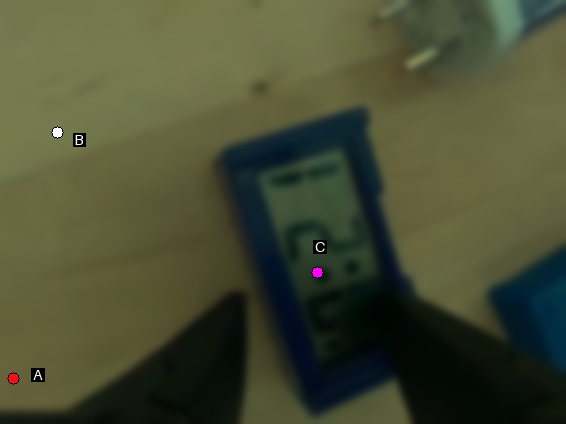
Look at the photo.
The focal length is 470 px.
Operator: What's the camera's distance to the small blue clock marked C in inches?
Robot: Approx. 3.8 inches
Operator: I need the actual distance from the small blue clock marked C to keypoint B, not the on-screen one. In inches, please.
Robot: Approx. 2.6 inches
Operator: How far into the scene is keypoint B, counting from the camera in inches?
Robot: Approx. 4.0 inches
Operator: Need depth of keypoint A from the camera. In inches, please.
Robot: Approx. 4.1 inches
